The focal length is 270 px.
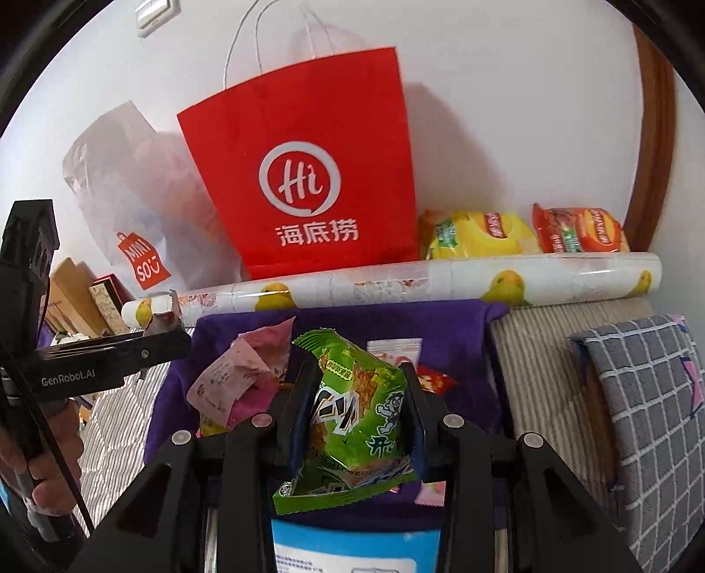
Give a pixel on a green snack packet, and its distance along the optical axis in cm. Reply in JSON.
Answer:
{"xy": [357, 419], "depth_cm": 8.8}

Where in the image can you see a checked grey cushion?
[647, 397]

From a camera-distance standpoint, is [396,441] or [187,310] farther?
[187,310]

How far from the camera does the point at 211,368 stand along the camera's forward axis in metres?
0.201

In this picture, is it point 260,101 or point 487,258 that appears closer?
point 260,101

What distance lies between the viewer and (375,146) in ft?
0.711

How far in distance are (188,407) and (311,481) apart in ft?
0.784

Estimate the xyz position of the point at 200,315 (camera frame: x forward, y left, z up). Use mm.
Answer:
(310, 203, -20)

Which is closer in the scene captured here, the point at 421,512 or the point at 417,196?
the point at 421,512

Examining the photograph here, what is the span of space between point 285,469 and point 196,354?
0.270 metres

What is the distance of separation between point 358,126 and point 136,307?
418mm

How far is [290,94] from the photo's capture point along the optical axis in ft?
0.599

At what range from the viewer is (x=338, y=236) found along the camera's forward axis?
0.961 ft

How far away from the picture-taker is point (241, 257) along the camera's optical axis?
332mm

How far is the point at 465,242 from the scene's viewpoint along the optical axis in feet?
1.019

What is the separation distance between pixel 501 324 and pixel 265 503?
0.294 m

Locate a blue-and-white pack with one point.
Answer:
[357, 551]

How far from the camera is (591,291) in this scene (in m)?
0.240

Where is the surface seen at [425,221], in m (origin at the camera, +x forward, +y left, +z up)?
(0.348, -0.091, 0.107)

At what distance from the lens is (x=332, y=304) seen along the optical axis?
0.282m
